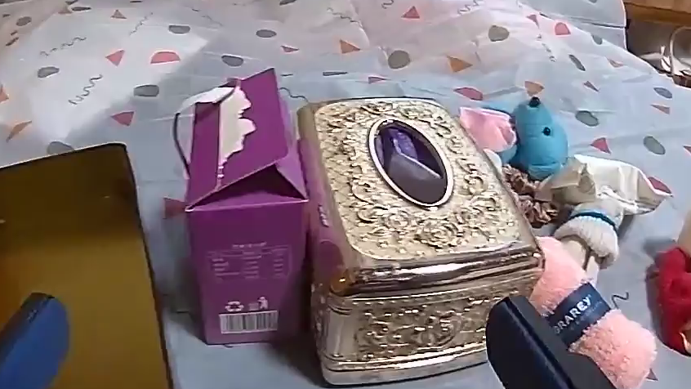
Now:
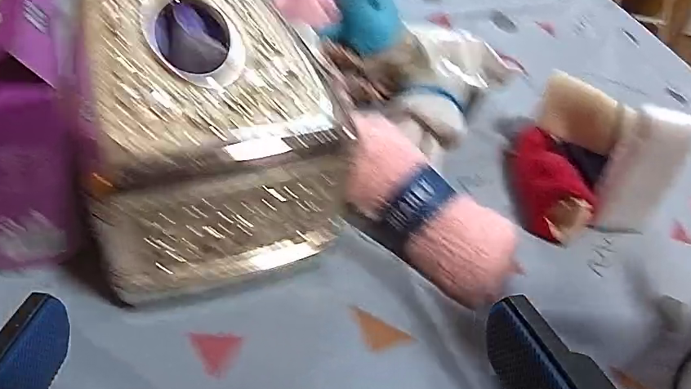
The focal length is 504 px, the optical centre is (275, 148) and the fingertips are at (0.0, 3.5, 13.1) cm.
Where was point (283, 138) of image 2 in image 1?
[487, 256]
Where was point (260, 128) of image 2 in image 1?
[470, 246]
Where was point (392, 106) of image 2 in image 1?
[561, 228]
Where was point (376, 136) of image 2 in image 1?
[549, 255]
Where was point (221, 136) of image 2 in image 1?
[439, 251]
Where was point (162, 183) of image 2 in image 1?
[390, 287]
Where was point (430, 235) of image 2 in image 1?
[585, 342]
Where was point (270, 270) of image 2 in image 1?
[453, 365]
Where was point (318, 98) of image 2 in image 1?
[513, 223]
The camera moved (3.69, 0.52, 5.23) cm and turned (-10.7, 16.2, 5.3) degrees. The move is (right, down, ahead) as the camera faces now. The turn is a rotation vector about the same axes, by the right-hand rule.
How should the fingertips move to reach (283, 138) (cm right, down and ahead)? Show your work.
Match in image 1: (487, 256)
Lens distortion: too large to triangulate
Estimated depth ≈ 21.3 cm
Right of the camera = (x - centre x) · depth / focal length = (283 - 275) · 21.3 / 504 = 0.3 cm
Down from the camera = (y - centre y) · depth / focal length = (138 - 148) · 21.3 / 504 = -0.4 cm
From the fingertips = (right, down, depth) - fingertips = (0.3, -0.4, 21.3) - (0.0, 3.5, 13.1) = (0.3, -3.9, 8.2) cm
Is that point where the fingertips would close? no
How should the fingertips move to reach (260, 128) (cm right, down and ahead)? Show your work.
Match in image 1: (470, 246)
Lens distortion: too large to triangulate
Estimated depth ≈ 21.3 cm
Right of the camera = (x - centre x) · depth / focal length = (260 - 275) · 21.3 / 504 = -0.6 cm
Down from the camera = (y - centre y) · depth / focal length = (128 - 148) · 21.3 / 504 = -0.8 cm
From the fingertips = (right, down, depth) - fingertips = (-0.6, -0.8, 21.3) - (0.0, 3.5, 13.1) = (-0.6, -4.3, 8.2) cm
Is that point where the fingertips would close? no
